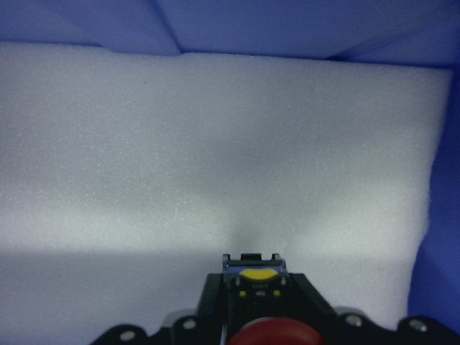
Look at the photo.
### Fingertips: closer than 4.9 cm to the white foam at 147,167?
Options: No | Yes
No

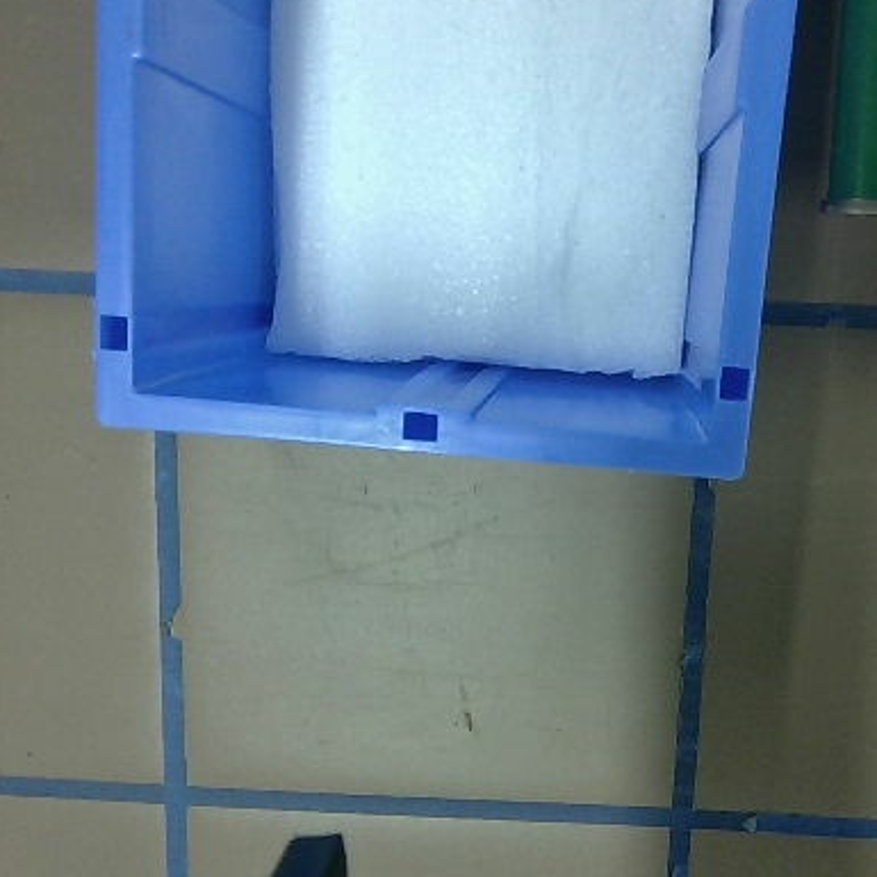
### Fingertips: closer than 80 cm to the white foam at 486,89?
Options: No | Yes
Yes

